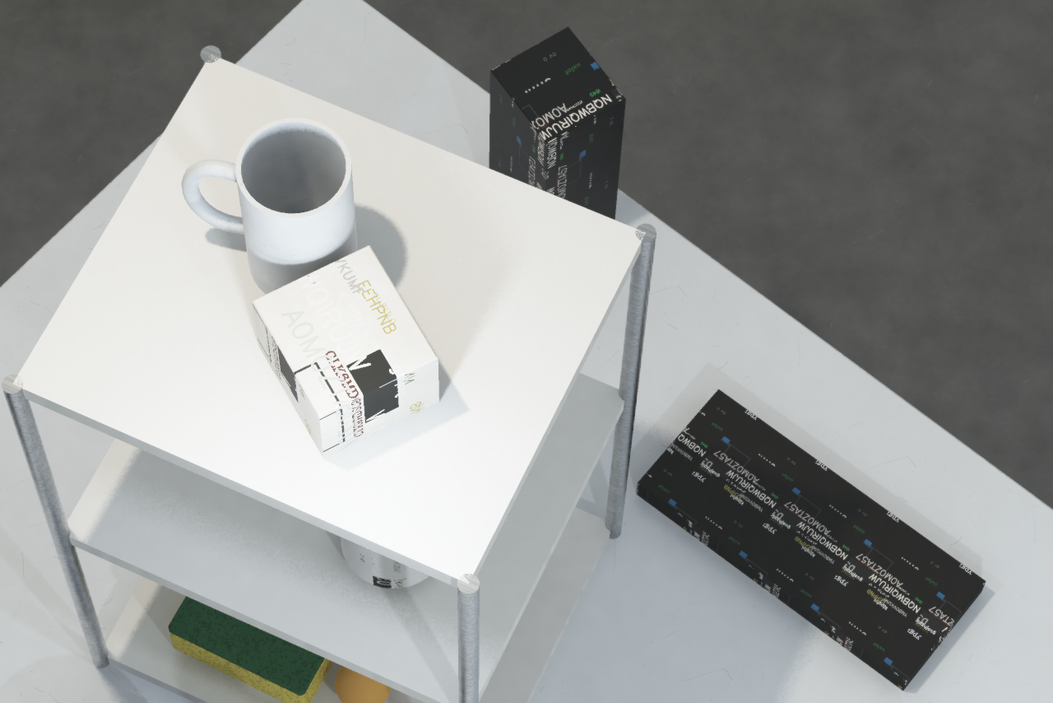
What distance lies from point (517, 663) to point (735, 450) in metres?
0.231

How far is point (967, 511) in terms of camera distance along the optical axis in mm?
2185

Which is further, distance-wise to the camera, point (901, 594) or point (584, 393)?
point (901, 594)

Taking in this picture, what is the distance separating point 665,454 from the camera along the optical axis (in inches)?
85.68

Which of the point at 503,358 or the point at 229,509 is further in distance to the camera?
the point at 229,509

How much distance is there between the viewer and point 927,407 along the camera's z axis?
2.916 m

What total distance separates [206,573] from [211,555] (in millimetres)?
13

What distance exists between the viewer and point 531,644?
6.947ft

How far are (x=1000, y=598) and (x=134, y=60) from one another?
1.292 m

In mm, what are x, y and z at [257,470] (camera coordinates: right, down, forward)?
(-155, 68, 1687)

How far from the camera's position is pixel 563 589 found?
7.010 ft

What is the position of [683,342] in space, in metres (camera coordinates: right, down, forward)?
(0.120, -0.007, 2.243)

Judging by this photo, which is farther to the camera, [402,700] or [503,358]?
[402,700]

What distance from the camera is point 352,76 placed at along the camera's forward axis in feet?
7.689

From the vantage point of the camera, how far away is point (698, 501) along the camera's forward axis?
2.160m

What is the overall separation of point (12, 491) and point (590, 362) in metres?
0.444

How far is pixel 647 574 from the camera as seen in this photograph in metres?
2.158
